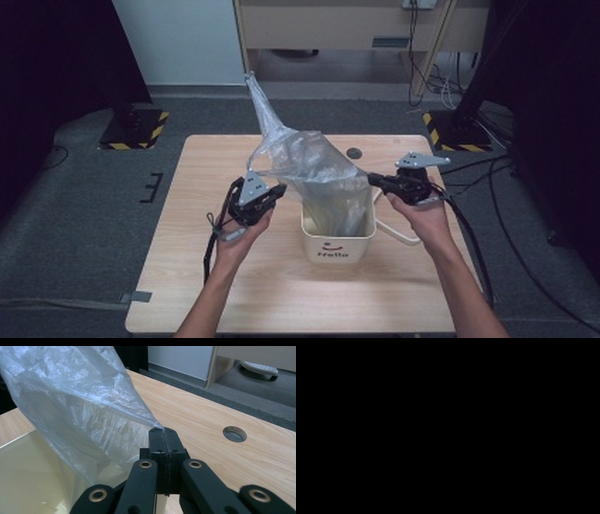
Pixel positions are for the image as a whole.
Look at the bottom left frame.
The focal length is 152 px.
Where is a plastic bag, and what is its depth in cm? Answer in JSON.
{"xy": [79, 405], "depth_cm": 13.1}
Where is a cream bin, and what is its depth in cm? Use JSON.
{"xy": [30, 465], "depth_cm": 19.2}
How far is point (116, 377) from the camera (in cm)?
15.2
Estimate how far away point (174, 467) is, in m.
0.08
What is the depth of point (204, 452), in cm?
31.2
